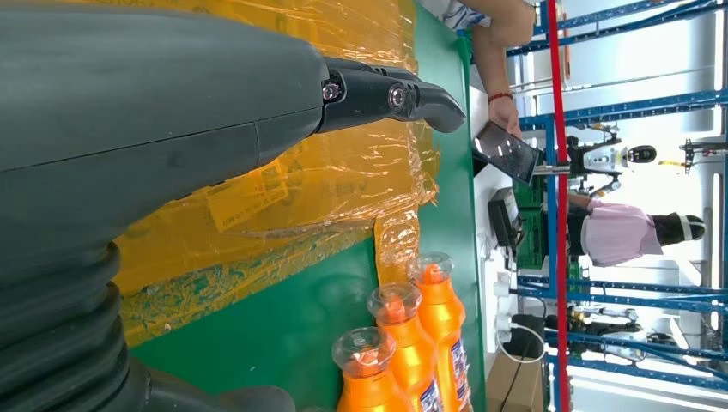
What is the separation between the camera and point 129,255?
0.211 meters

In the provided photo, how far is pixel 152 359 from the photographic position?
0.730 ft
